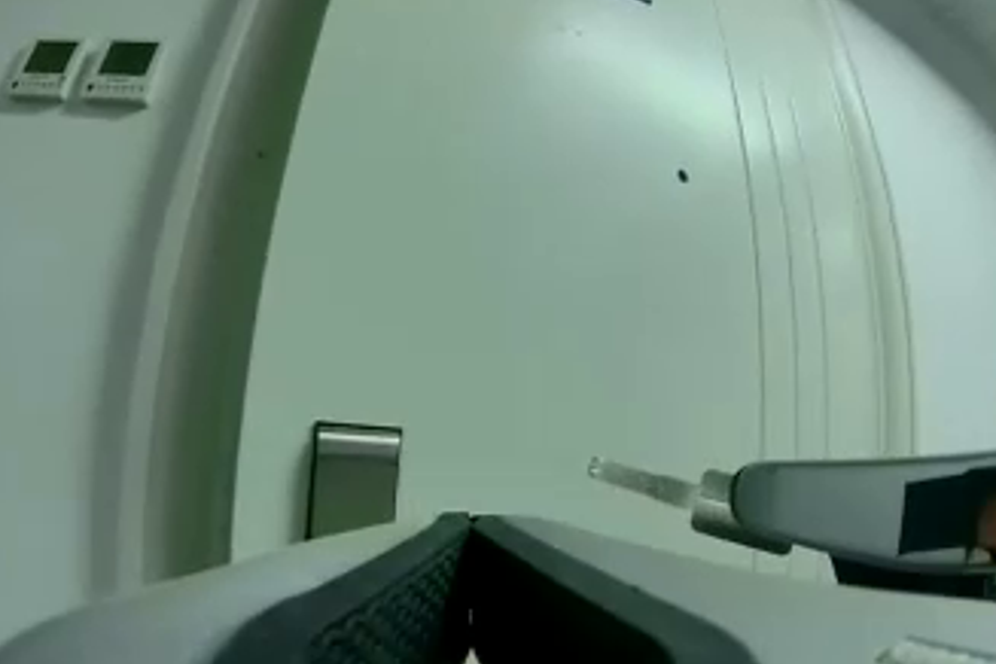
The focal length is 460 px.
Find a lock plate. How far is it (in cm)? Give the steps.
Location: (354, 476)
Edges: (308, 479), (396, 485)
Apparent size = √((396 − 308)² + (485 − 479)²) = 88 px
Physical size ≈ 6.7 cm
Distance = focal length × physical size / apparent size = 460 × 6.7 / 88 = 35.0 cm
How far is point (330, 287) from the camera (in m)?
0.355
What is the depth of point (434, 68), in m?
0.421
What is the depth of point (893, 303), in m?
0.614
